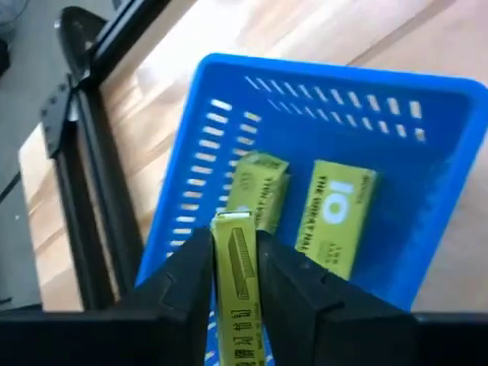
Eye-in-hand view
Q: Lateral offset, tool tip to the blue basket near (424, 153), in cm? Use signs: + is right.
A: 8.5
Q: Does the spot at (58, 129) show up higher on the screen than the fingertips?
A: yes
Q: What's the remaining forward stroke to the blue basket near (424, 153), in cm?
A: 4.1
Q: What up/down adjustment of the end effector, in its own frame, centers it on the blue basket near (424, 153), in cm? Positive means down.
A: -2.1
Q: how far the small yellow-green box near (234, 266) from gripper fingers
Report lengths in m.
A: 0.018
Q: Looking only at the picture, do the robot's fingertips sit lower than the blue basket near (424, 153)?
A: yes
